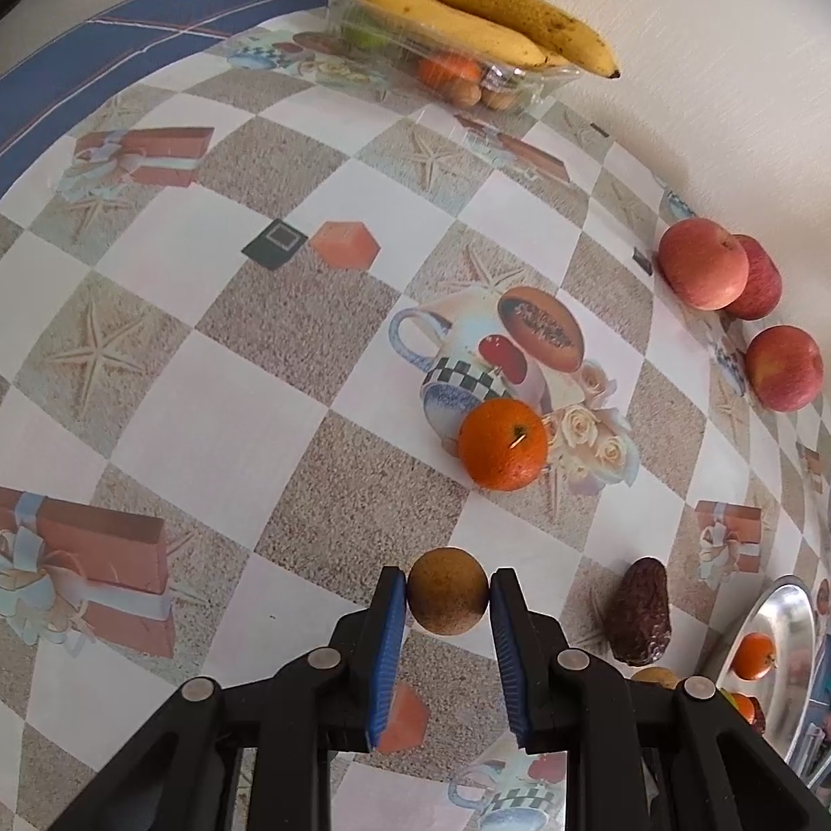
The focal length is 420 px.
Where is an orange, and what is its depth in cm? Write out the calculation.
Pixel: (503, 443)
Endpoints: (502, 397), (502, 491)
Apparent span = 491 − 397 = 94 px
True span ≈ 3.6 cm
Depth = focal length × true span ÷ apparent span = 420 × 3.6 ÷ 94 = 16.1 cm
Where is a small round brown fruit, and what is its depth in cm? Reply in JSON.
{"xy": [447, 591], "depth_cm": 11.4}
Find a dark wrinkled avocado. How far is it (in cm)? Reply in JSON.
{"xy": [642, 620], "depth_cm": 16.7}
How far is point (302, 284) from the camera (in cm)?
15.7
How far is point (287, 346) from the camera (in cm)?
15.3
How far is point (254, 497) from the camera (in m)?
0.140
